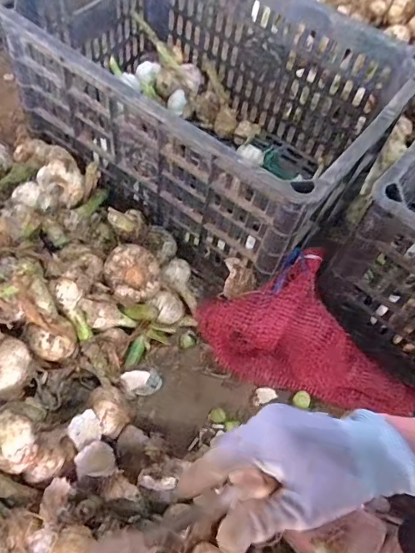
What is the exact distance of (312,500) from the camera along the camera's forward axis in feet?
0.848

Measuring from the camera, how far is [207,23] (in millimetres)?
695

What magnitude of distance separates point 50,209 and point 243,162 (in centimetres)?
24.2

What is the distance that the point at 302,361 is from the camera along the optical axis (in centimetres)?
51.5

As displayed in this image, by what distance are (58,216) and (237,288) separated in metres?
0.230

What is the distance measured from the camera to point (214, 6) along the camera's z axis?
2.205 feet

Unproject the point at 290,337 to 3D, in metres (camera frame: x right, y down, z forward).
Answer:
(0.094, 0.071, 0.505)

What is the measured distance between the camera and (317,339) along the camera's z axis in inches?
20.05

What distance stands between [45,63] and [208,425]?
0.471 meters

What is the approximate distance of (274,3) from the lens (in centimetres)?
60.9

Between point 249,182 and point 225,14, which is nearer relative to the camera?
point 249,182

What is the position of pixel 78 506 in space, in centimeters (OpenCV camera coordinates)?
(-12.2, 21.7, 39.2)

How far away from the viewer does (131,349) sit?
21.33 inches

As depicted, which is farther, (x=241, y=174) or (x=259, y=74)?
(x=259, y=74)

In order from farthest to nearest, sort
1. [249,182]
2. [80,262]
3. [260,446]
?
1. [80,262]
2. [249,182]
3. [260,446]

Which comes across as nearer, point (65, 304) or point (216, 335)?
point (65, 304)

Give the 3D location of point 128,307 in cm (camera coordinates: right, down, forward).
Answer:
(-9.2, 3.7, 50.5)

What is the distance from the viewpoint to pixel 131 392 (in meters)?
0.511

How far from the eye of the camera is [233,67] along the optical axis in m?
0.714

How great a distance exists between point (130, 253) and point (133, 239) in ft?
0.172

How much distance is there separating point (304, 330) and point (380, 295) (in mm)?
98

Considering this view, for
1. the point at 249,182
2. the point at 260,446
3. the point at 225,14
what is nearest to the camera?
the point at 260,446

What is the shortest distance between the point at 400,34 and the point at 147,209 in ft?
1.793
